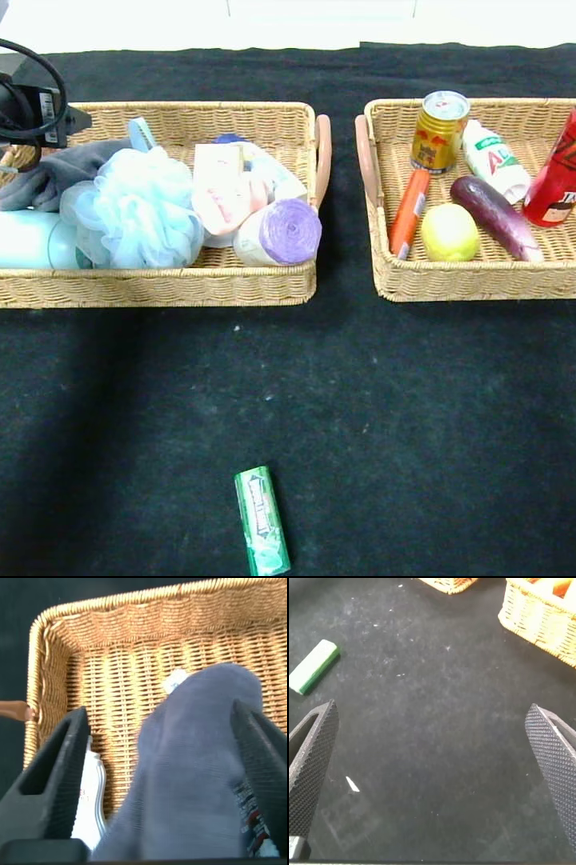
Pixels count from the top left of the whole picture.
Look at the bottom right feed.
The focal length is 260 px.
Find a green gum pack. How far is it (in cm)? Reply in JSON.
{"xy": [312, 667], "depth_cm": 34.4}
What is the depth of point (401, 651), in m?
0.35
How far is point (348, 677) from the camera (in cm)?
34.8
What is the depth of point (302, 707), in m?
0.34
